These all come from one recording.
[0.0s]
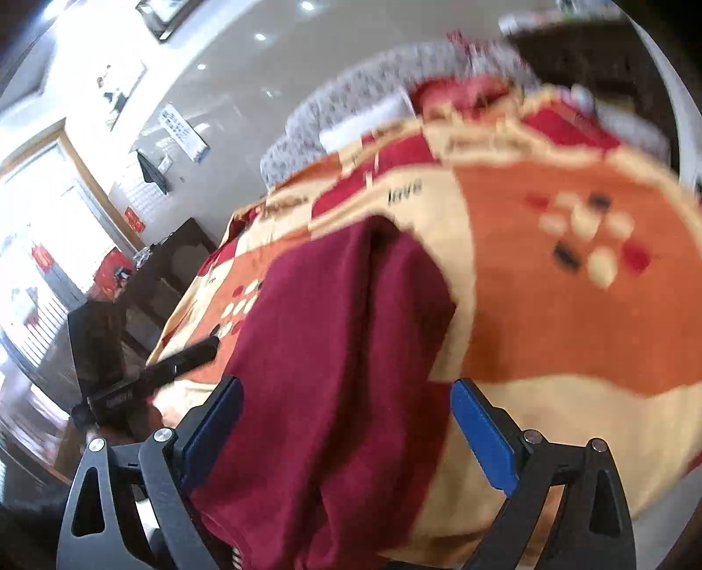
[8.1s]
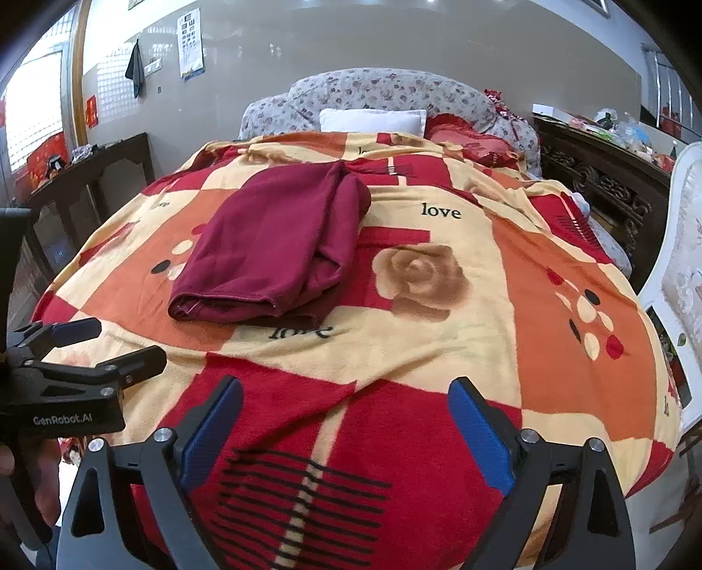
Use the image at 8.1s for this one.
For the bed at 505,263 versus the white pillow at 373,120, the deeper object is the white pillow.
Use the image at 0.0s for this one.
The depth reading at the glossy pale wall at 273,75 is 1.031 m.
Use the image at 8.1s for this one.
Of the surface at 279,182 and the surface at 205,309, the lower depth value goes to the surface at 205,309.
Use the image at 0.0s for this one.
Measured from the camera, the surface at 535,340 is 0.144 m away.
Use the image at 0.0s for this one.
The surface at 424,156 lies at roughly 0.449 m from the camera.
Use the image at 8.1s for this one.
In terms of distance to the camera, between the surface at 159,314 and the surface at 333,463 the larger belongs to the surface at 159,314.
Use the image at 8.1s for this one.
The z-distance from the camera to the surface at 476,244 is 0.309 m.
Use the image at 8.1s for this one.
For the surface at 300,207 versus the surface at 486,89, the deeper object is the surface at 486,89.
